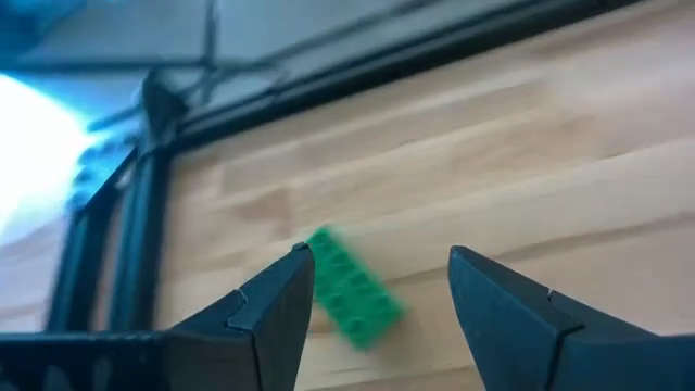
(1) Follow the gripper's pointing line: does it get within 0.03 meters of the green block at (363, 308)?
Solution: no
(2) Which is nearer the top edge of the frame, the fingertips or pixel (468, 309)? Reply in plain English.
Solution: The fingertips are nearer the top of the frame than pixel (468, 309).
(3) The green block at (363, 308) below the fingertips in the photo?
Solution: Yes.
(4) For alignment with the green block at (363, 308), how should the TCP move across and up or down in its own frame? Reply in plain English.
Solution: To center the green block at (363, 308) on the tool axis, the gripper moves 0.2 inches to the left and 2.1 inches down.
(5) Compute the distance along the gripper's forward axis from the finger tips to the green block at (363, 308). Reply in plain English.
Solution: Ignoring sideways offset, the green block at (363, 308) is ahead of the fingertips along the gripper's axis by 1.7 inches.
